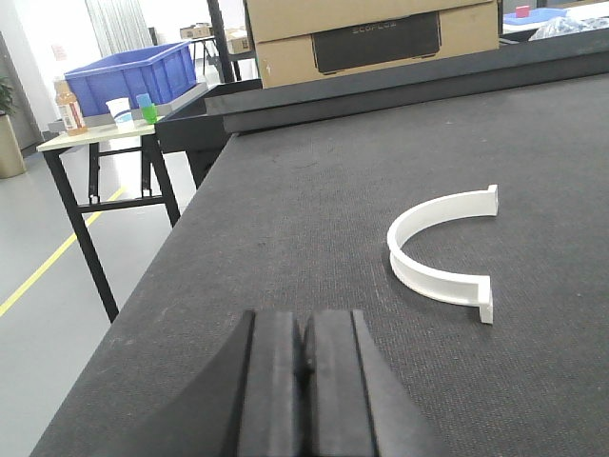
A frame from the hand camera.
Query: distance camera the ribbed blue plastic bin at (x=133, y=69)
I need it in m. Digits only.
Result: 1.648
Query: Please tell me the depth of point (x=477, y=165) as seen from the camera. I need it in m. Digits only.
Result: 0.603
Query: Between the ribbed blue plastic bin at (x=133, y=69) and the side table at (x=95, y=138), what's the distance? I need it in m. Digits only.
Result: 0.282
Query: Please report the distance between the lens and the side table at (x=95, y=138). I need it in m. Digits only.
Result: 1.585
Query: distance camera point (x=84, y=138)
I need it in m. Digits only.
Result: 1.621
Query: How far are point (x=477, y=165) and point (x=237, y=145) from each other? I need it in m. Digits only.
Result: 0.504
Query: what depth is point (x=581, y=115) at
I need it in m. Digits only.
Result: 0.705
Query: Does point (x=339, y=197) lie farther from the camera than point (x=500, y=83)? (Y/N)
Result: N
